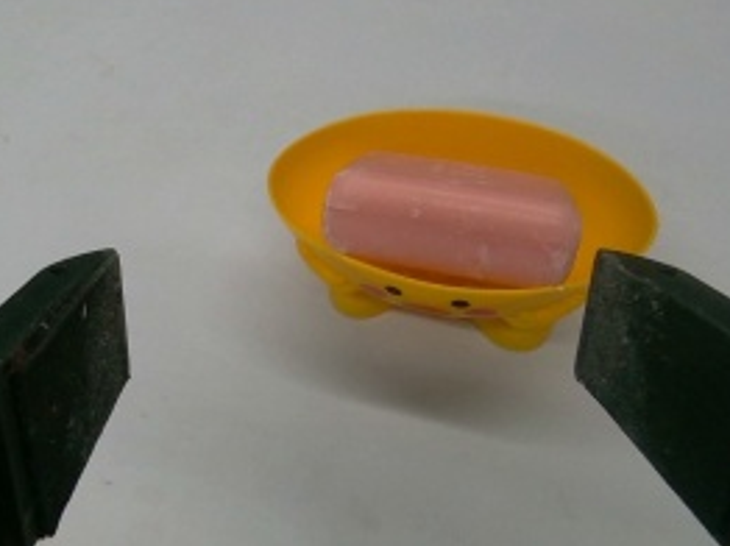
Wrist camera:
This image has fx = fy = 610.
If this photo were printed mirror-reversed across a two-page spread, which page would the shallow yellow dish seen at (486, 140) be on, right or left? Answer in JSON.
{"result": "left"}

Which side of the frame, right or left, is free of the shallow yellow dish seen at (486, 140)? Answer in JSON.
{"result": "left"}

